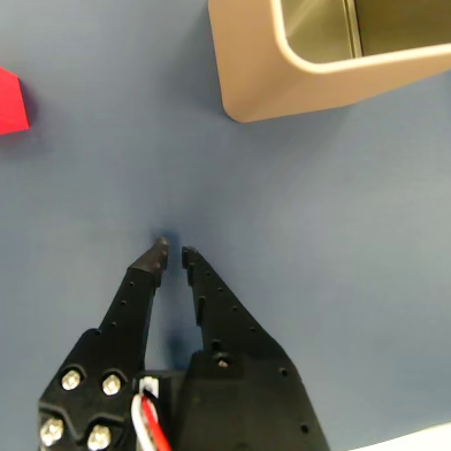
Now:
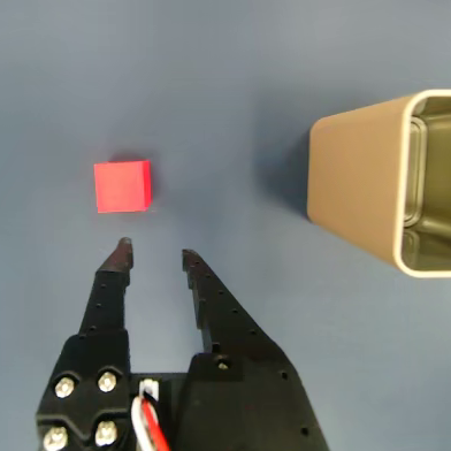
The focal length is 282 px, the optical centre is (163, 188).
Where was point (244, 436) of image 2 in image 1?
on the gripper
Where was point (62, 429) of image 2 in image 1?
on the gripper
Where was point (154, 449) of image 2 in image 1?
on the gripper
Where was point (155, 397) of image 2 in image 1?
on the gripper
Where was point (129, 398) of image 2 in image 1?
on the gripper
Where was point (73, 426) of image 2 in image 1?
on the gripper
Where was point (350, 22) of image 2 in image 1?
out of view
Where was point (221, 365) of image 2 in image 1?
on the gripper
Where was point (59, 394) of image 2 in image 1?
on the gripper
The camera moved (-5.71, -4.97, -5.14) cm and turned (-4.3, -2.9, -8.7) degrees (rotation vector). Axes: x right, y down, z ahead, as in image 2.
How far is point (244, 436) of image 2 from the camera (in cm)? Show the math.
Same point in image 1: it moves with the camera, so can't triangulate
Depth ~ 6.4 cm
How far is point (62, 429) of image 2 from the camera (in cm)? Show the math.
Same point in image 1: it moves with the camera, so can't triangulate
Depth ~ 6.8 cm
